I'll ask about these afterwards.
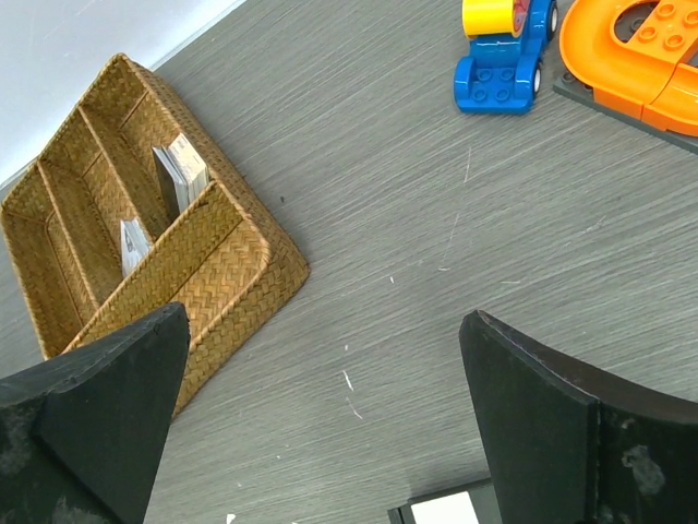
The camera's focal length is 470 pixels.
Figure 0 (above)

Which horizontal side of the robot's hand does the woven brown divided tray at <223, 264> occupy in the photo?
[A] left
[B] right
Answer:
[A]
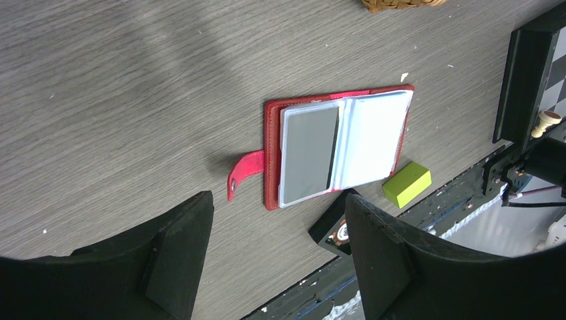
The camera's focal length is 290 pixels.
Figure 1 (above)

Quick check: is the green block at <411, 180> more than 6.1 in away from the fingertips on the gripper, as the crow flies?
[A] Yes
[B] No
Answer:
[A]
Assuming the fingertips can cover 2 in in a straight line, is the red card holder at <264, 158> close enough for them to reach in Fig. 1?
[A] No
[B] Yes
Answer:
[A]
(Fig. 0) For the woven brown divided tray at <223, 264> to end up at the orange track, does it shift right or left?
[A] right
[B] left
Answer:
[A]
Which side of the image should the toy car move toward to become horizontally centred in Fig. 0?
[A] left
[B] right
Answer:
[A]
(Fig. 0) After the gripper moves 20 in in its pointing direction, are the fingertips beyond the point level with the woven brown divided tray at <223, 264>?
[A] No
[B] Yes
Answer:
[B]
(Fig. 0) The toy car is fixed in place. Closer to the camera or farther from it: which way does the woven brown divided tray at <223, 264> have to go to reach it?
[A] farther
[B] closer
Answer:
[B]
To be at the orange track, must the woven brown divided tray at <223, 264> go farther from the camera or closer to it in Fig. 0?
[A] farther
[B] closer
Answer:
[B]
